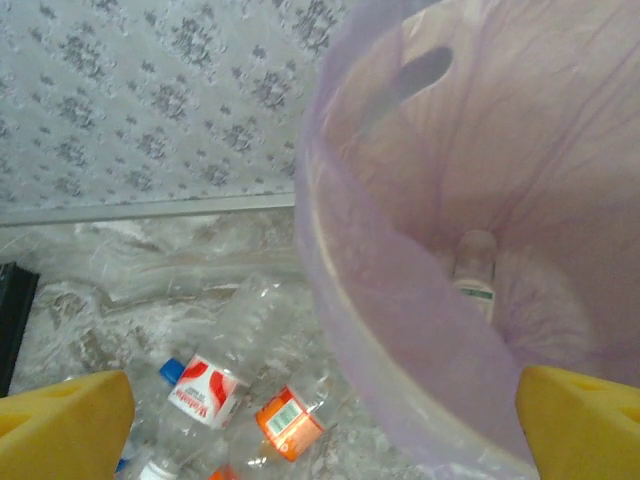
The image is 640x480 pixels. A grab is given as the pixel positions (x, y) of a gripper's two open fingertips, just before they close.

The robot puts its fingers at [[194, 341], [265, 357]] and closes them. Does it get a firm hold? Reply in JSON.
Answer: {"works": true}

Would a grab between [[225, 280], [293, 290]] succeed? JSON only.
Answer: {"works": false, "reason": "off_balance"}

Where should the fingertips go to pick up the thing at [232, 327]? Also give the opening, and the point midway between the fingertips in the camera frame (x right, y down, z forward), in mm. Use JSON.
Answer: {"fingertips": [[206, 336], [258, 355]], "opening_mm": 66, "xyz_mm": [-97, 114, 422]}

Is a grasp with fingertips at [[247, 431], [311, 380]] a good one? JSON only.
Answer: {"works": true}

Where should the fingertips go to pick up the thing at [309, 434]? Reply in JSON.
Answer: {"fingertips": [[269, 394], [324, 449]]}

